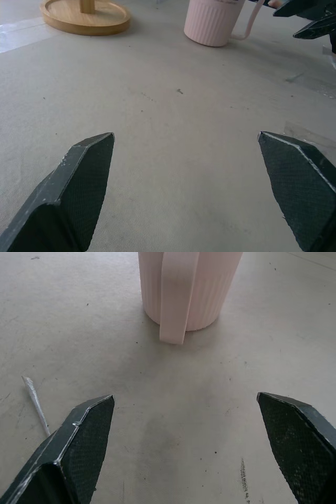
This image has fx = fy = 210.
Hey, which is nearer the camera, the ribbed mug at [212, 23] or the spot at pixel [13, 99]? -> The spot at pixel [13, 99]
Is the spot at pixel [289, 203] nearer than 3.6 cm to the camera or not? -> No
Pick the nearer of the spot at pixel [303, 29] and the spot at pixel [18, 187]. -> The spot at pixel [18, 187]
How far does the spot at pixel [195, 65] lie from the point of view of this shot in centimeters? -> 26.9 cm
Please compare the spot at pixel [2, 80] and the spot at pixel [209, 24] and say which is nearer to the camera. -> The spot at pixel [2, 80]
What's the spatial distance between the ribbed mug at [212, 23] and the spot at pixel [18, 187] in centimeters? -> 29.2 cm
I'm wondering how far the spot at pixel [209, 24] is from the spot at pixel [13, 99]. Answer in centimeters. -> 25.6 cm
